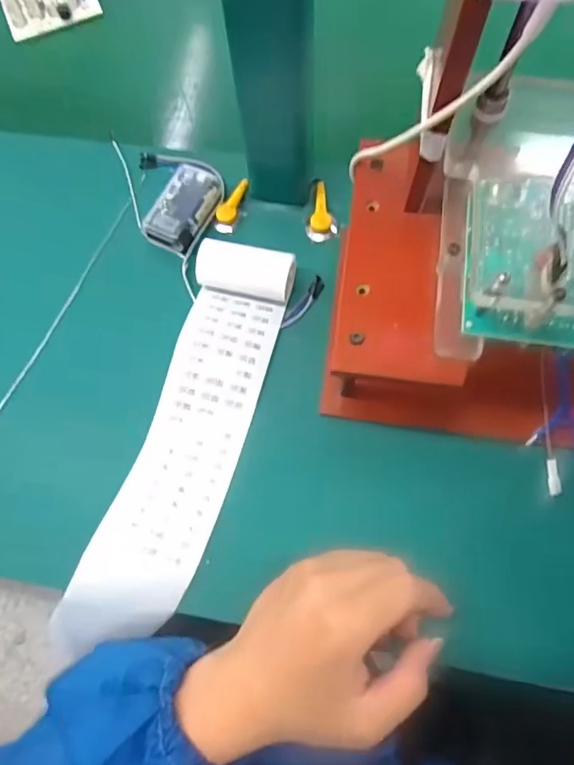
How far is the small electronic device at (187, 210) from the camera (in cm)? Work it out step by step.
Opposite edges: (208, 169), (158, 246)
Actual size ≈ 7.1 cm
Apparent size = √((208 − 158)² + (246 − 169)²) = 92 px
Focal length ≈ 540 px
Distance = focal length × actual size ÷ apparent size = 540 × 7.1 ÷ 92 = 41.7 cm
